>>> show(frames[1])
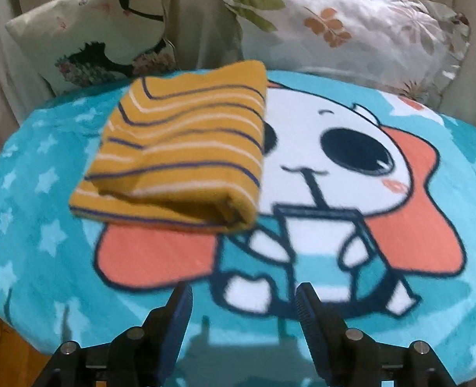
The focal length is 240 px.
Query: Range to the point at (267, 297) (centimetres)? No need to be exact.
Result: 19 centimeters.
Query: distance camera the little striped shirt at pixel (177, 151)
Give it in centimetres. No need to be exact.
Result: 21 centimeters.
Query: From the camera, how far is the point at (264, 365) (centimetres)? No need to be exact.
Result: 15 centimeters.
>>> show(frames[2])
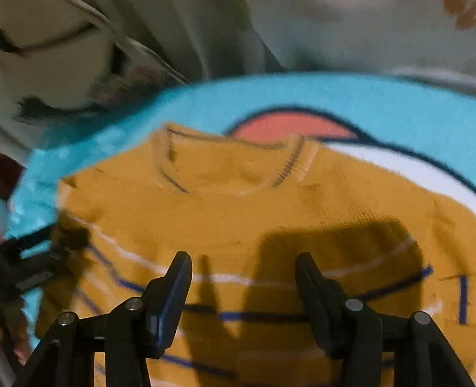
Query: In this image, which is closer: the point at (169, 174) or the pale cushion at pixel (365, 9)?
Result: The pale cushion at pixel (365, 9).
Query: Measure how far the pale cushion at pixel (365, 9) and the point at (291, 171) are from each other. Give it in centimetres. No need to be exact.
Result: 13 centimeters.
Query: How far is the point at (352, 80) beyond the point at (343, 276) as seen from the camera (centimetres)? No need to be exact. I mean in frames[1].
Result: 20 centimeters.
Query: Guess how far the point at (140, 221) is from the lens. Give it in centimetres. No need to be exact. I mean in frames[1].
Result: 23 centimeters.
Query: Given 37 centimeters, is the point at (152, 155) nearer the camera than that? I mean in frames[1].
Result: Yes.
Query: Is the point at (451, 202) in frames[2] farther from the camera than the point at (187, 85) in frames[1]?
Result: No.
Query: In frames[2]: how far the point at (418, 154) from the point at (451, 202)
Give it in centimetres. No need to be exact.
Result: 5 centimeters.
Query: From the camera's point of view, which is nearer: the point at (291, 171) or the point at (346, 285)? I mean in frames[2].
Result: The point at (346, 285).
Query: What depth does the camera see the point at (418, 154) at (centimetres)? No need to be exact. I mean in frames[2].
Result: 14 centimeters.
